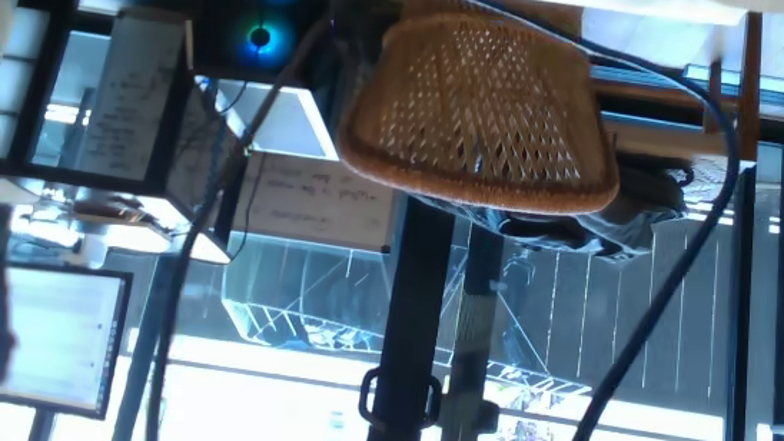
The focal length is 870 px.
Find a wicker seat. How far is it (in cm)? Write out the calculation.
Location: (479, 116)
Opposite edges: (364, 83), (607, 136)
Span in the image = sqrt((607 - 364)^2 + (136 - 83)^2) = 249 px
Actual span ≈ 43.5 cm
Distance from the camera = focal length * actual span / span in the image = 870 * 43.5 / 249 = 152.0 cm
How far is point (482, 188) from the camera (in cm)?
136.0
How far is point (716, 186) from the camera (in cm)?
203.0
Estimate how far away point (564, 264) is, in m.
3.144
